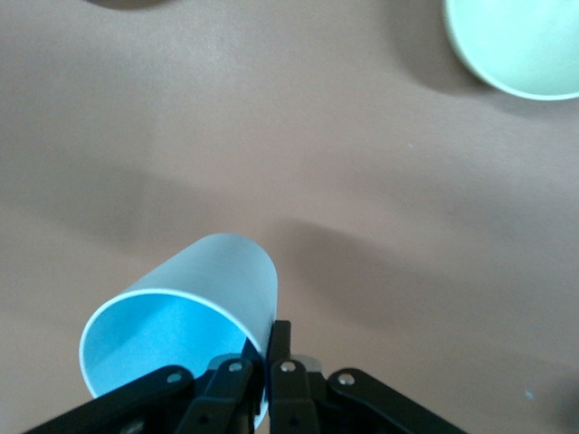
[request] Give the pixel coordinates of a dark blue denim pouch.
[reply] Not in view.
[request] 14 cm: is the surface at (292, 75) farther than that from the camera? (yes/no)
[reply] Yes.
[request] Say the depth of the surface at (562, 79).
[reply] ~22.2 cm.
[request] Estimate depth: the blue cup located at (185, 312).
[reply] ~20.4 cm.
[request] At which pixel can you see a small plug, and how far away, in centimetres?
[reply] Not in this picture.
